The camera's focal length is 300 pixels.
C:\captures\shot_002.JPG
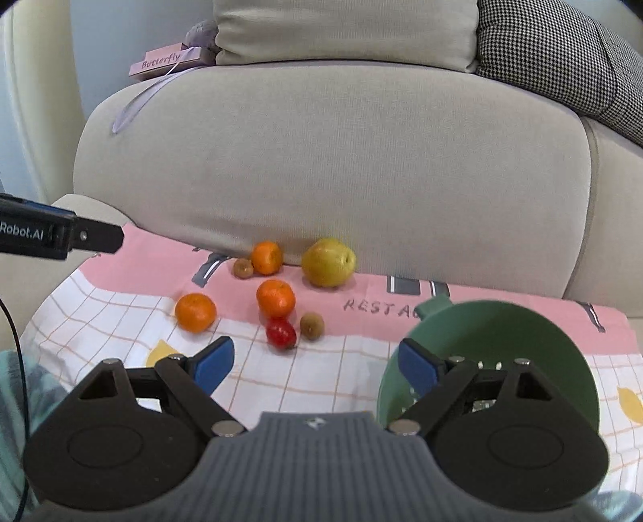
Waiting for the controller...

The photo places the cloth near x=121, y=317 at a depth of 34.0 centimetres.
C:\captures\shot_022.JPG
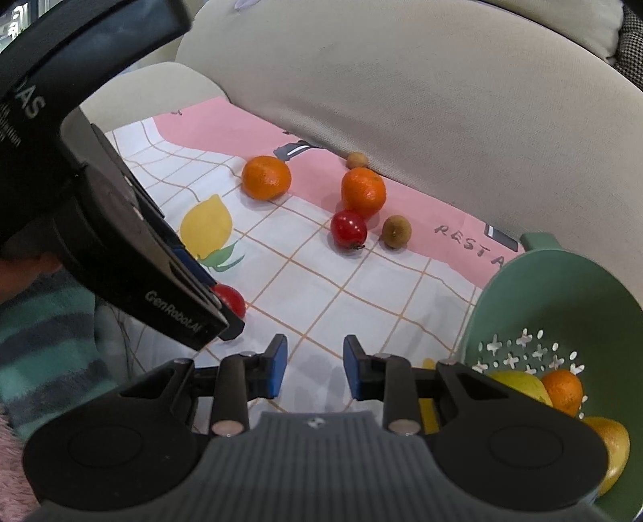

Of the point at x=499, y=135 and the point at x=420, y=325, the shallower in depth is the point at x=420, y=325.
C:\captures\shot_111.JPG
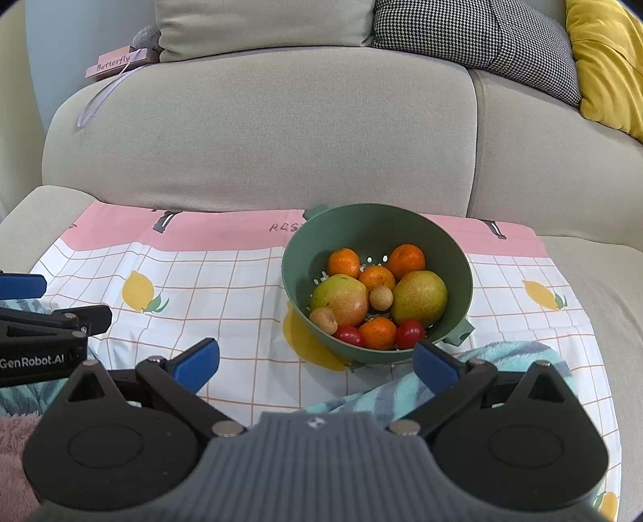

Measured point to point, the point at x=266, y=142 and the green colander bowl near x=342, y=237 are 22.5 centimetres apart.
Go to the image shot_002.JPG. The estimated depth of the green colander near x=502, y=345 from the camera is 21.7 centimetres.
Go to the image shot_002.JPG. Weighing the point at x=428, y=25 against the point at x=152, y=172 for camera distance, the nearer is the point at x=428, y=25.
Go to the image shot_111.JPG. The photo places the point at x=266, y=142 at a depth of 46.1 centimetres.
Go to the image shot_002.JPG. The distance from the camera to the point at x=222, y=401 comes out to 26.6 centimetres.
